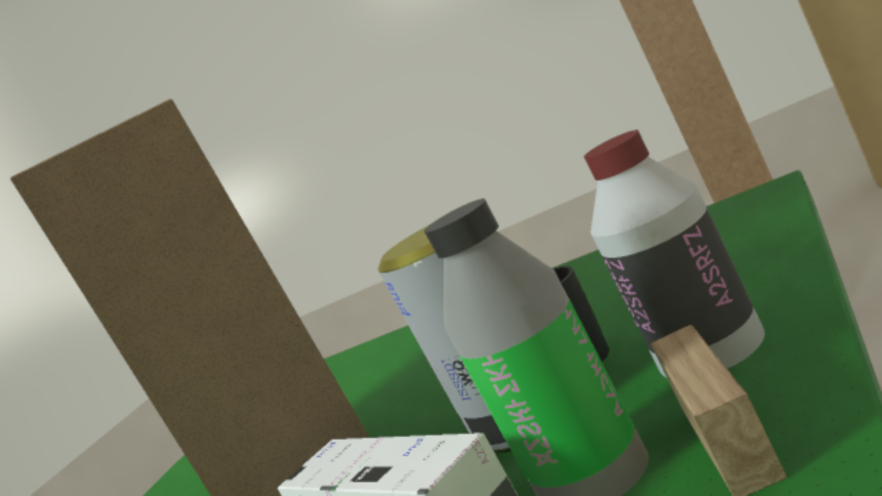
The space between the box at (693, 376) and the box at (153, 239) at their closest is 17.1 centimetres.
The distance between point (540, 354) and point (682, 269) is 10.2 centimetres.
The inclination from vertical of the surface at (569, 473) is 0°.
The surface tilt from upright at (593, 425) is 0°.
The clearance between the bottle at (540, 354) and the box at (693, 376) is 2.3 centimetres.
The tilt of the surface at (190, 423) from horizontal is 90°.
